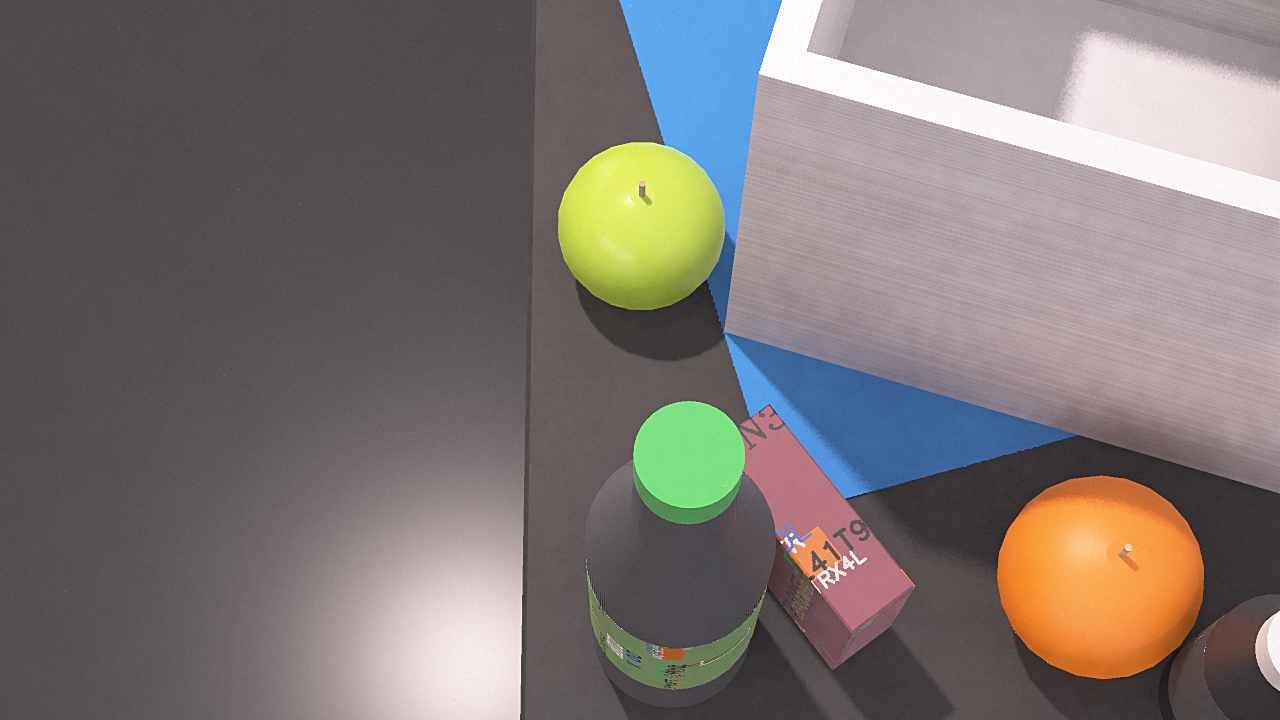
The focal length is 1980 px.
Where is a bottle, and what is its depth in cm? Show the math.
Pixel: (678, 559)
Edges: (586, 562), (775, 546)
Size in pixels = √((775 − 586)² + (562 − 546)²) = 190 px
True size ≈ 5.9 cm
Depth = focal length × true size ÷ size in pixels = 1980 × 5.9 ÷ 190 = 61.5 cm
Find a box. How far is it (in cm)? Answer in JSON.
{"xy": [820, 546], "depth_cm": 68.9}
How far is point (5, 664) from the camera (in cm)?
152.6
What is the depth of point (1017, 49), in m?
0.828
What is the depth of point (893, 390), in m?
0.781
